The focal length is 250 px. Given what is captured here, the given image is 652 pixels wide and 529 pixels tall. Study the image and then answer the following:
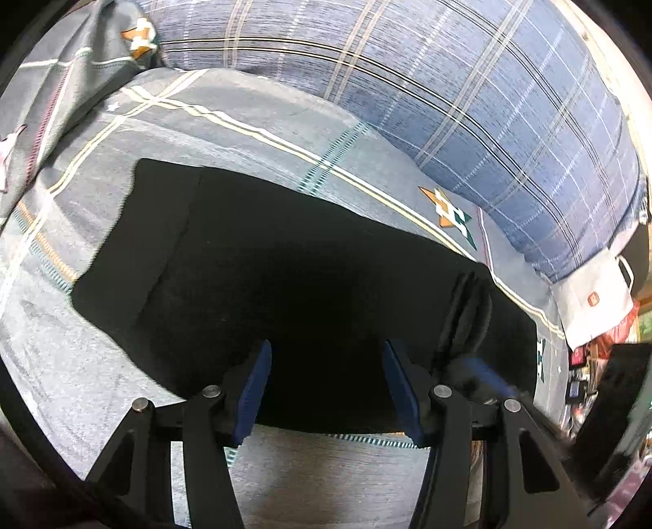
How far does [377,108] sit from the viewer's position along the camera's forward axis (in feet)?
0.848

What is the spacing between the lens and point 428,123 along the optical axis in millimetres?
260

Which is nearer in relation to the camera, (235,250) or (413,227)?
(235,250)

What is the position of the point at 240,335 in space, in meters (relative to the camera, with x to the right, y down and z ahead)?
(-0.046, 0.031, 0.129)

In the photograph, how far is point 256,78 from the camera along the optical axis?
23.6 centimetres

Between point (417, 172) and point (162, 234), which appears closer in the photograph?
point (162, 234)

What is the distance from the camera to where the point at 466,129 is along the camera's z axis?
0.825ft

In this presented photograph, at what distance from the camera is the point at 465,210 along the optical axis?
339 mm

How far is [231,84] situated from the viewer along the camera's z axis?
231 mm

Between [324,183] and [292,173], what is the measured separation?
0.031m

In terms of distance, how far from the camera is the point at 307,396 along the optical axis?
5.24 inches

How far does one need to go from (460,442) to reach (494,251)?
36.3 centimetres

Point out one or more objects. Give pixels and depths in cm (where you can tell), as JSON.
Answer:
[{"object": "black pants", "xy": [310, 293], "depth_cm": 14.9}, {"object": "bed", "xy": [326, 480]}]

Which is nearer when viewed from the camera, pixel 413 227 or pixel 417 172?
pixel 413 227

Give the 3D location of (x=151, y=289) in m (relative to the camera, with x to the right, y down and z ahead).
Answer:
(-0.100, 0.006, 0.120)

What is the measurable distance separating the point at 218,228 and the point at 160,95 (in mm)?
244

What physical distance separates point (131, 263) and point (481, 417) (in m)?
0.189

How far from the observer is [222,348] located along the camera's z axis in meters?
0.124
